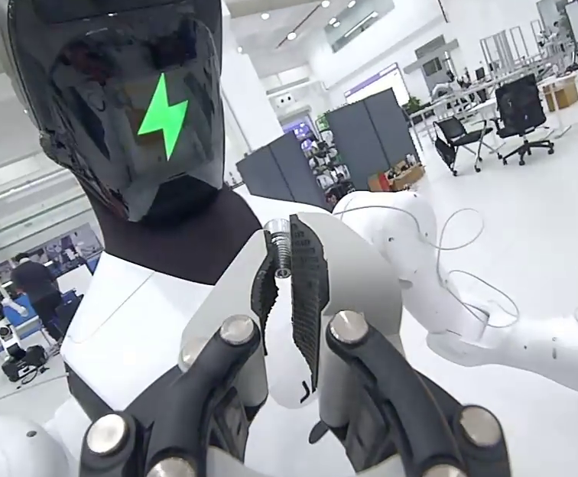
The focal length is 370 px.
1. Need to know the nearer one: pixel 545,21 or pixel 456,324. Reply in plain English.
Of pixel 545,21 and pixel 456,324, the camera is closer to pixel 456,324.
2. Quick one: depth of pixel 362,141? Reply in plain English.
The distance between the lens and pixel 362,141 is 179.7 inches.
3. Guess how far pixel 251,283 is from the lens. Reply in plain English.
The camera is separated from pixel 251,283 by 4.2 inches.
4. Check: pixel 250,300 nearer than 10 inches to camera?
Yes.
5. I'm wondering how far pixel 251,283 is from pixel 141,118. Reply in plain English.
The estimated distance from pixel 251,283 to pixel 141,118 is 8.9 inches.
